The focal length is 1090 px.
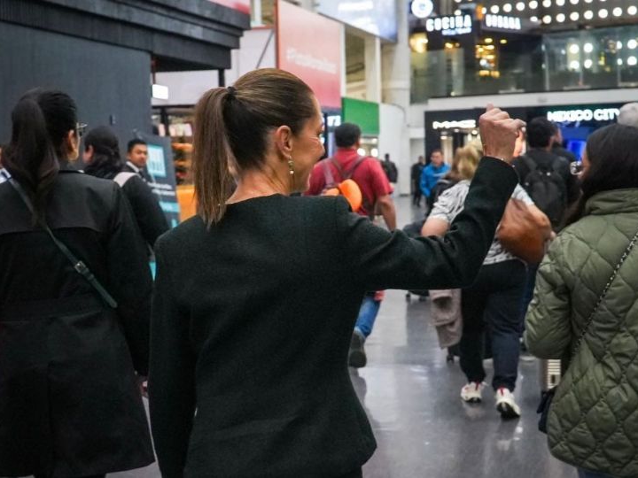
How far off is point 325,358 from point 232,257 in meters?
0.29

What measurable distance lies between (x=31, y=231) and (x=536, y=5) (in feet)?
130

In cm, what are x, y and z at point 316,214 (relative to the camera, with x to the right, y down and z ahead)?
(0, -5, 226)

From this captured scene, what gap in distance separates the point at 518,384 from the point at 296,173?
6065 mm

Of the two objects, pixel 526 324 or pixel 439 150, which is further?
pixel 439 150

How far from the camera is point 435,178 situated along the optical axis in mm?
25143

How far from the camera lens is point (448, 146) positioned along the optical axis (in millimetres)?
53278

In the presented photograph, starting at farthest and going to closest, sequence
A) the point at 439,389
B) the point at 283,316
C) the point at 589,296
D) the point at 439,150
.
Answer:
the point at 439,150, the point at 439,389, the point at 589,296, the point at 283,316

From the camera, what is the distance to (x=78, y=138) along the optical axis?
3925 millimetres

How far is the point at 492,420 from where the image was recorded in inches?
275

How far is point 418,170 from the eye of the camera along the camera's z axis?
35.4 m

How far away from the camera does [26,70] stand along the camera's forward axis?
531 inches

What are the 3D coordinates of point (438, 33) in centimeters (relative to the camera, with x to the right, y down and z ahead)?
(398, -689, 3644)

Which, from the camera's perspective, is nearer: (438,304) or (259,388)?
(259,388)

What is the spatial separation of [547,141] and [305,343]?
6147 mm

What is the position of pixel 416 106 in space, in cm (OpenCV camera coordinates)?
(424, -579, 4760)

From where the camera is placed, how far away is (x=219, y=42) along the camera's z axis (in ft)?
59.2

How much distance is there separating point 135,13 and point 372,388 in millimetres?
9113

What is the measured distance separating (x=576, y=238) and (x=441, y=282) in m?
1.53

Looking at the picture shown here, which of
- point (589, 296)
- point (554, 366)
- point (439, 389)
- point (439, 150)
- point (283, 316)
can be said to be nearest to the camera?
point (283, 316)

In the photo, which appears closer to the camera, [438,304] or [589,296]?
[589,296]

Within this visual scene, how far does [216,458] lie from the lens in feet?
7.40

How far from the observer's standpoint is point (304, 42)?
75.8 ft
